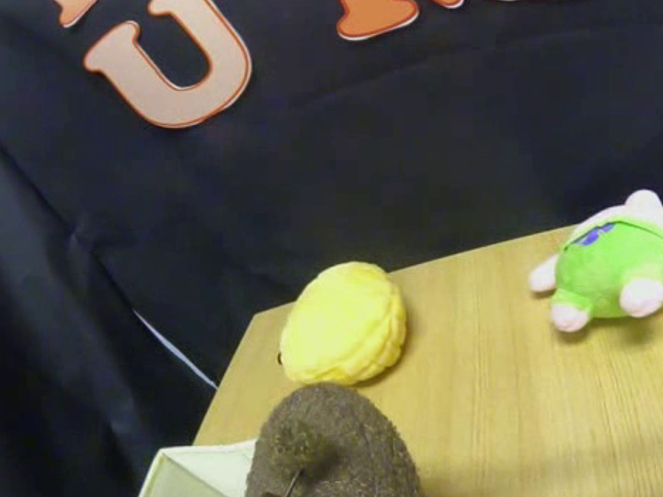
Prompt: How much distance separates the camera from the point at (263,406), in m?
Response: In this image, the depth of the point at (263,406) is roughly 0.598 meters.

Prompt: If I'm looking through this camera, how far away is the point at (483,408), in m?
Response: The point at (483,408) lies at roughly 0.408 meters from the camera.

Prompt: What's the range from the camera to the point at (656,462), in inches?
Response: The depth of the point at (656,462) is 10.3 inches.

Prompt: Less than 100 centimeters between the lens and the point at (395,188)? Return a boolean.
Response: true

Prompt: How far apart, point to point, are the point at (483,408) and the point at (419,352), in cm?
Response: distance from the point at (483,408) to the point at (419,352) is roughly 13.2 centimeters

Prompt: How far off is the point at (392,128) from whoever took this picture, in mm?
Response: From where the picture was taken, the point at (392,128) is about 693 millimeters away.

